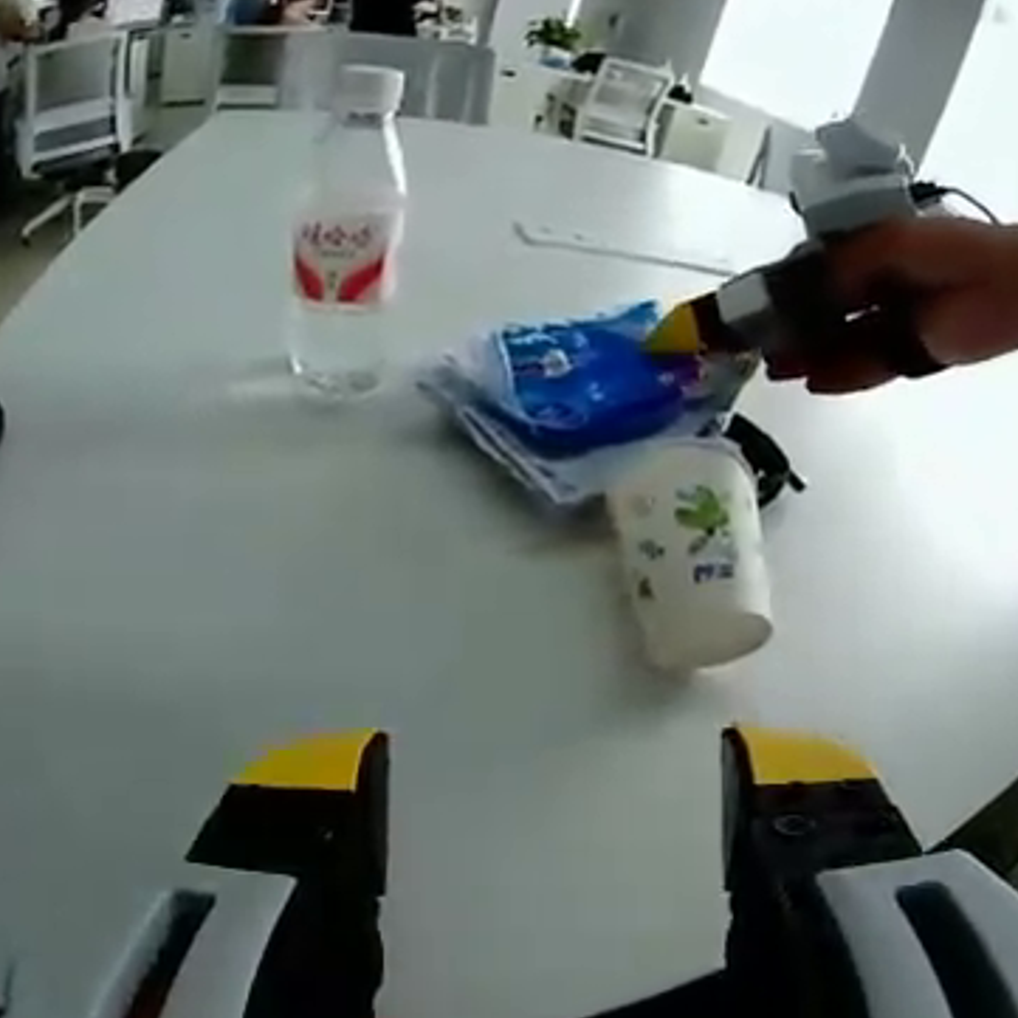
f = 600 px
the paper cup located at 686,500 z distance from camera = 23.1 cm
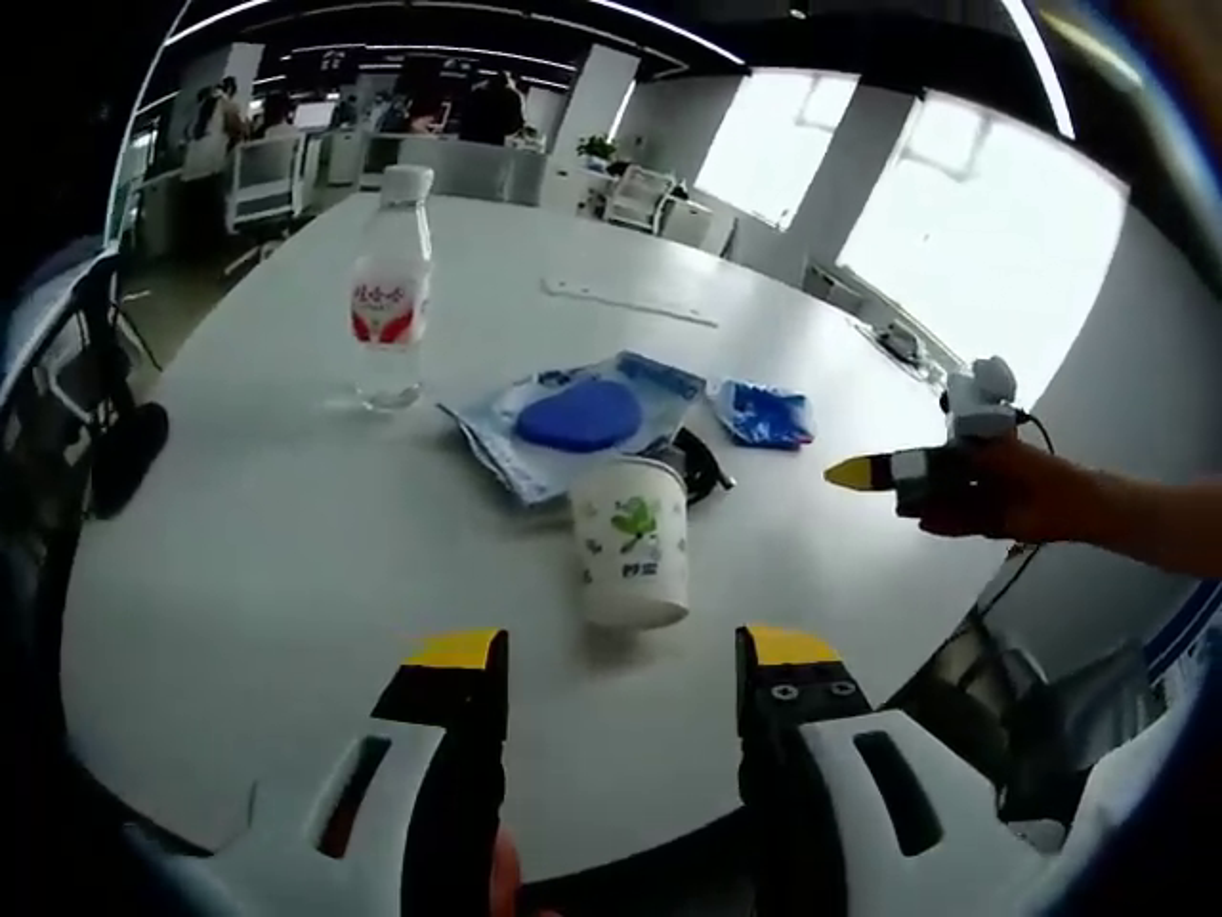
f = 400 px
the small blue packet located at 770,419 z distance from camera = 43.2 cm
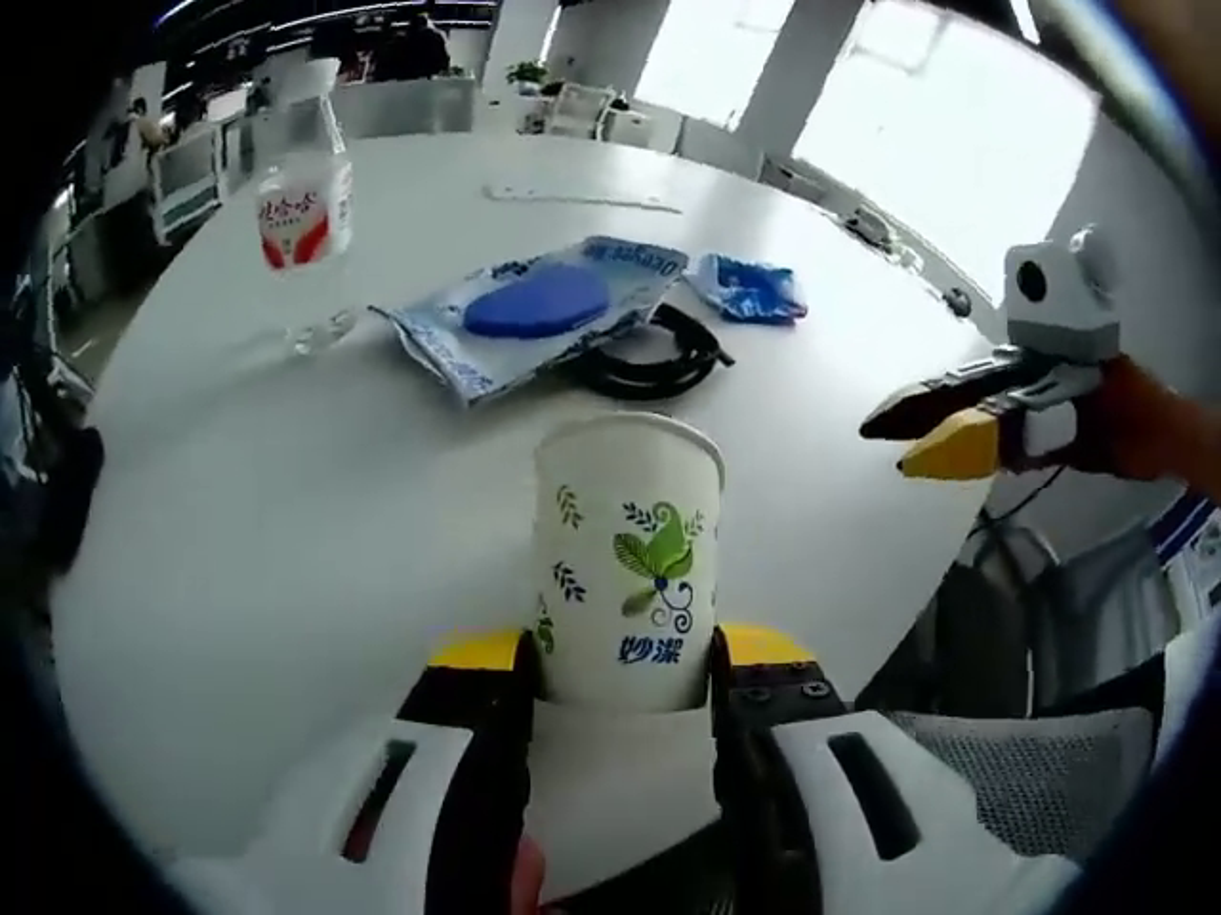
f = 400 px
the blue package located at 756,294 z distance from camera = 36.7 cm
